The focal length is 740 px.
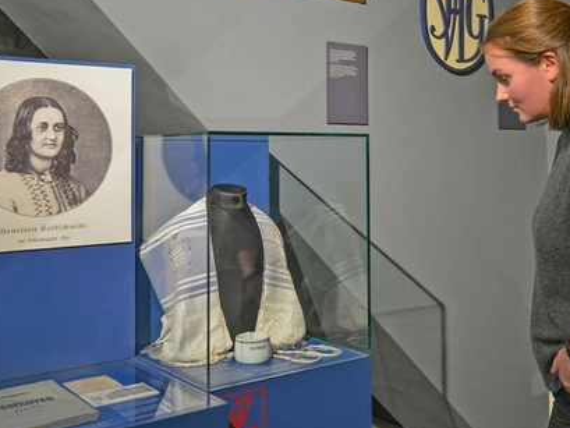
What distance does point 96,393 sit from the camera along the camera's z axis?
1.51 metres

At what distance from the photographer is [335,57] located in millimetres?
2600

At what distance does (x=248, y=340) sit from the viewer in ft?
5.65

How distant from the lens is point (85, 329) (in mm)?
1734

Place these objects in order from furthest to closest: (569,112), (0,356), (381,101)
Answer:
(381,101) > (0,356) > (569,112)

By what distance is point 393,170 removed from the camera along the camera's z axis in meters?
2.82

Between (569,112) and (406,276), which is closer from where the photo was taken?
(569,112)

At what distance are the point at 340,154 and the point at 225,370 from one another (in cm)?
60

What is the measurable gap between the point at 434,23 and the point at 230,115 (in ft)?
3.58

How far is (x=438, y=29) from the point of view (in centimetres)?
296

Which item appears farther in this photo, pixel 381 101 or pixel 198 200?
pixel 381 101

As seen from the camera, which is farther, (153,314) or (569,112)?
(153,314)

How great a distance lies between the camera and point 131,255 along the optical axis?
179cm

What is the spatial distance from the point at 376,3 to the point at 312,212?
1.16 meters

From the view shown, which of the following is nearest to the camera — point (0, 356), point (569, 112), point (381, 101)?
point (569, 112)

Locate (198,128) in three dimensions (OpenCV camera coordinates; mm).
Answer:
(-258, -255, 2216)

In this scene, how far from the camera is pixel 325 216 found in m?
1.92

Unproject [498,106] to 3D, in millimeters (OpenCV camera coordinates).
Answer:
(949, -477, 3229)

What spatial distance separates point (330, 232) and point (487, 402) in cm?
168

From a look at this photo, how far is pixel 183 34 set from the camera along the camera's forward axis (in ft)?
7.29

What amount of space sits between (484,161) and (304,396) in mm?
1816

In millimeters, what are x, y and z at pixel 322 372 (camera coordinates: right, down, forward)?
(88, 366, 1718)

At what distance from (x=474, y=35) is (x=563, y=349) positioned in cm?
205
